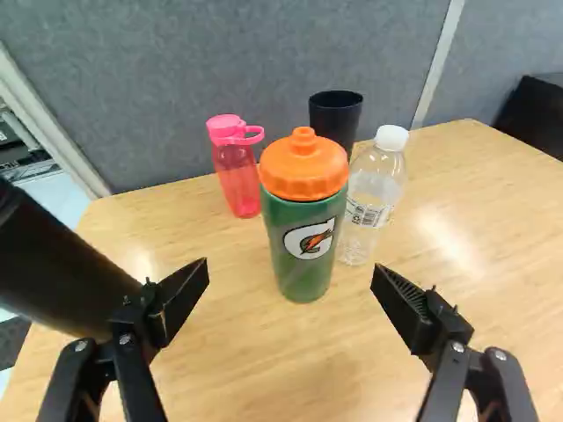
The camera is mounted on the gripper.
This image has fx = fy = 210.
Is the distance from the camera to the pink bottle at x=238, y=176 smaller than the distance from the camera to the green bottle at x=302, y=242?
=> no
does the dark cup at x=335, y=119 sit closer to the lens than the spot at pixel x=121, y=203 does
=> yes
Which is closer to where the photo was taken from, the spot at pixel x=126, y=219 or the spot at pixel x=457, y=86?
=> the spot at pixel x=126, y=219
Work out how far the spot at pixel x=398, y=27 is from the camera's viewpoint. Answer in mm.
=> 437 millimeters
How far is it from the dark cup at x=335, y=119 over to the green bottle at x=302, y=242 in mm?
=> 232 millimeters
